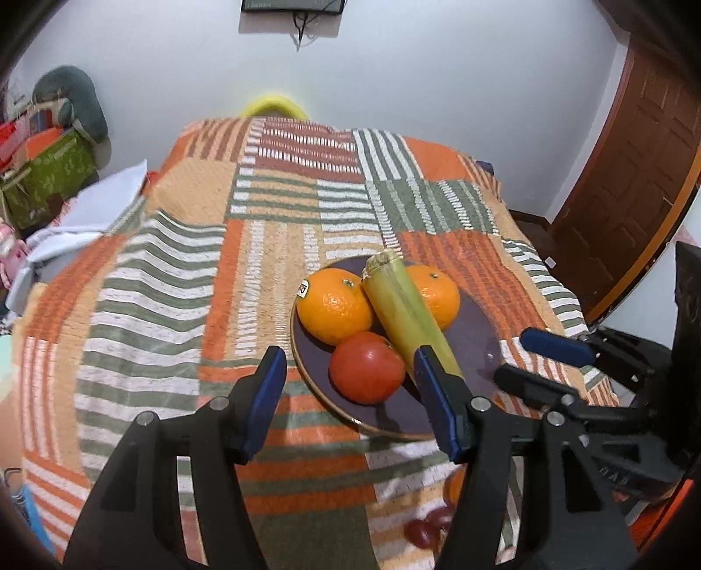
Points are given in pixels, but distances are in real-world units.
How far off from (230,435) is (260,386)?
0.079 feet

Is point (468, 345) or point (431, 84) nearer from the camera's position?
point (468, 345)

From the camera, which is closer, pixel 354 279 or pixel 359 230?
pixel 354 279

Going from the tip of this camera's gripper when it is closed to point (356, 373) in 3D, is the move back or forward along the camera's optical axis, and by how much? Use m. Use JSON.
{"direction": "forward", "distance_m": 0.031}

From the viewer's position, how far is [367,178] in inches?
16.74

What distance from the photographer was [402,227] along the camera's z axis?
1.185 ft

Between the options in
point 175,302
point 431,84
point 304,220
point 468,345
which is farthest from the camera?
point 431,84

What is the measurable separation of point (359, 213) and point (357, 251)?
0.250 ft

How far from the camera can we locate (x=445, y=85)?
98.5 centimetres

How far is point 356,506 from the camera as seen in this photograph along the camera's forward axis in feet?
0.44

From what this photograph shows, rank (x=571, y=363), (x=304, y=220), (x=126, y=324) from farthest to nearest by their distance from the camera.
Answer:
1. (x=304, y=220)
2. (x=126, y=324)
3. (x=571, y=363)

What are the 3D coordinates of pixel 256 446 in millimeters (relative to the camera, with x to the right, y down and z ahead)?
(-30, 51, 69)

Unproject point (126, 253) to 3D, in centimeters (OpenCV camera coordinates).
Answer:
(-22.5, -2.9, 19.8)

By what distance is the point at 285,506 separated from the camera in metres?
0.13

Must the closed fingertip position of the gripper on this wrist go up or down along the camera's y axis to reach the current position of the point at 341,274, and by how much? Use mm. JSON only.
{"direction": "up", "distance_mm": 42}

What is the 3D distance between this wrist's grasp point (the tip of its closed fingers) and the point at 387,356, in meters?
0.04

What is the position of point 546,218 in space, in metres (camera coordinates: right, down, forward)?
(1.630, -0.546, 1.787)

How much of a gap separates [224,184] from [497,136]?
1.53 m

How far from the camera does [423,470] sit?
16.1 cm

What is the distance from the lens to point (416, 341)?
0.17 meters

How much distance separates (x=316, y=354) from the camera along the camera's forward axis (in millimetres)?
193

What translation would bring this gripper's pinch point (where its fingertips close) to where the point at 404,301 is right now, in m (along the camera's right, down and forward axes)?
(0.035, -0.023, 0.045)

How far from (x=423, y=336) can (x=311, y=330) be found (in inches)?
3.14

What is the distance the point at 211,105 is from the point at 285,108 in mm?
346

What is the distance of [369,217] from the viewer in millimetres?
365

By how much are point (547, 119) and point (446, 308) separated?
1.80 m

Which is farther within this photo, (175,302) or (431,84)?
(431,84)
